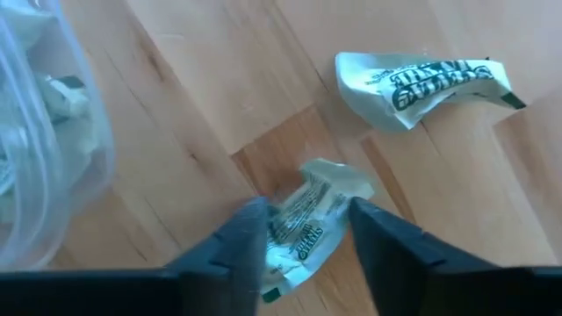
- the container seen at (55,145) horizontal side vs hand: left
- wrist cam up-down from the gripper's centerline to the container (meters; positive means down): -0.030
- side shift to align with the pale green packet seen at (307,228) (meters; positive means right): -0.003
